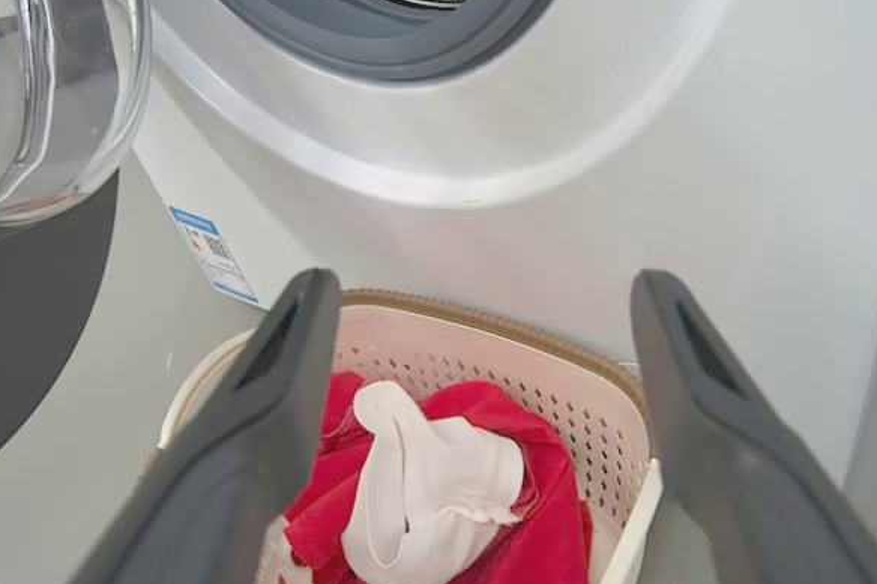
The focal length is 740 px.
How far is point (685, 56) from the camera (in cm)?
32.0
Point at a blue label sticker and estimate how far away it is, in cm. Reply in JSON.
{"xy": [207, 248], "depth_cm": 72.9}
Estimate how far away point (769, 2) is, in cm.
28.3
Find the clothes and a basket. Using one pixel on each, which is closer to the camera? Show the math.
Clothes: pixel (433, 518), depth: about 42.9 cm
Basket: pixel (583, 413), depth: about 49.7 cm
Depths: 42.9 < 49.7
Answer: clothes
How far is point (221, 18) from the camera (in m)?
0.511
